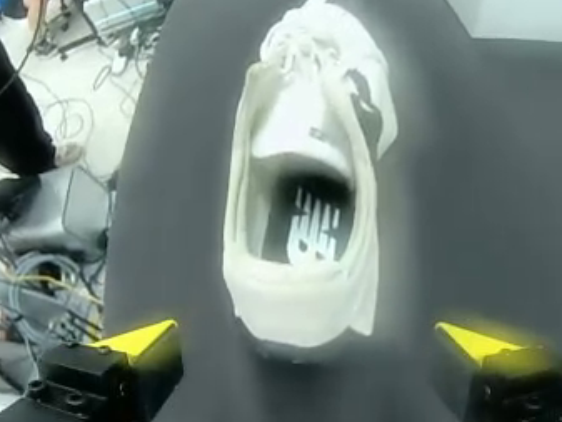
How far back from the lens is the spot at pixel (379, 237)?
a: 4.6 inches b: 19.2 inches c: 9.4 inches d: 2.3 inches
c
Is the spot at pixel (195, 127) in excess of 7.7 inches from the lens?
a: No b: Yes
b
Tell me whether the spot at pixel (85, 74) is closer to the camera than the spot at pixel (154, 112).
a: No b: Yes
a
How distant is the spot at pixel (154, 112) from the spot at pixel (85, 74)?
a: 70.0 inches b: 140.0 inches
a
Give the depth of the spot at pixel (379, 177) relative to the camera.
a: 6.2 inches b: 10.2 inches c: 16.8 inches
b
